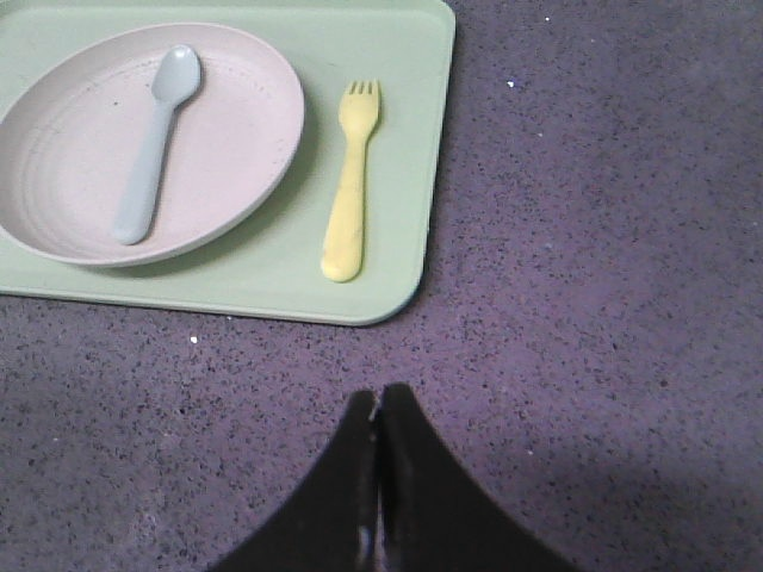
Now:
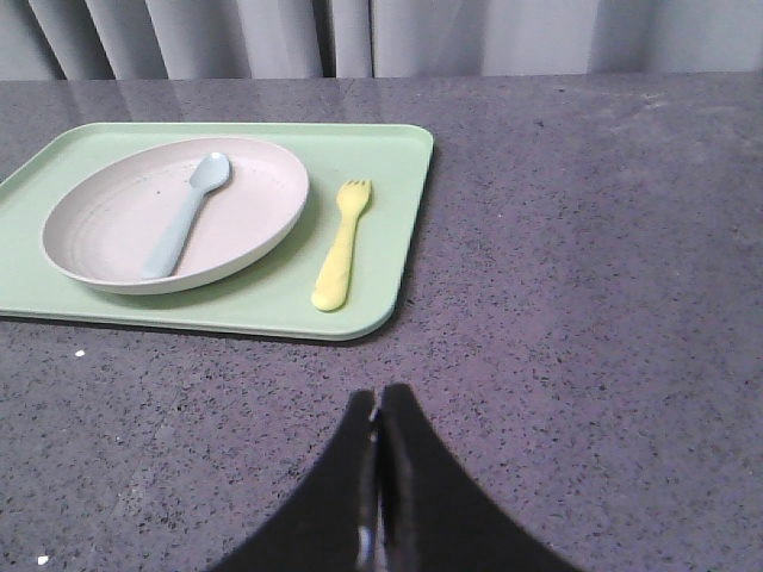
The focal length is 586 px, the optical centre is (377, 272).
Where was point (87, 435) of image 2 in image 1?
[83, 446]
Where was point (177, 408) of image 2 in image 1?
[179, 410]
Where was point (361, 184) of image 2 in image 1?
[368, 90]
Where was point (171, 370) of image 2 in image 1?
[166, 360]
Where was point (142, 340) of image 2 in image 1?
[127, 319]
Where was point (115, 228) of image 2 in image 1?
[72, 158]
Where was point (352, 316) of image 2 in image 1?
[370, 288]
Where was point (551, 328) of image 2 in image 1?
[604, 301]
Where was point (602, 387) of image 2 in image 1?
[663, 383]
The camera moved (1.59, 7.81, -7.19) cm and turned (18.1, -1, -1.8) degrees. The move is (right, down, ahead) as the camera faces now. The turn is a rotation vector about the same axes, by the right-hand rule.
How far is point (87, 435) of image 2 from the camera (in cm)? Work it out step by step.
In image 1: (83, 446)
Lens distortion: small
Without the rotation = (83, 446) rotated by (-18.1, 1, 1.8) degrees = (41, 662)
Parallax in y = 662 - 435 = 227 px
Pixels from centre = 662 - 272 = 390 px
Depth = (focal length * move down - pixels from centre * move ahead) / parallax = (586 * 7.81 - 390 * (-7.19)) / 227 = (4576.66 - (-2804.1)) / 227 = 7380.76 / 227 = 32.5 cm
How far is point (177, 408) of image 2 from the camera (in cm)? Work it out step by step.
In image 1: (179, 410)
Lens distortion: small
Without the rotation = (179, 410) rotated by (-18.1, 1, 1.8) degrees = (156, 620)
Parallax in y = 620 - 408 = 212 px
Pixels from centre = 620 - 272 = 348 px
Depth = (focal length * move down - pixels from centre * move ahead) / parallax = (586 * 7.81 - 348 * (-7.19)) / 212 = (4576.66 - (-2502.12)) / 212 = 7078.78 / 212 = 33.4 cm
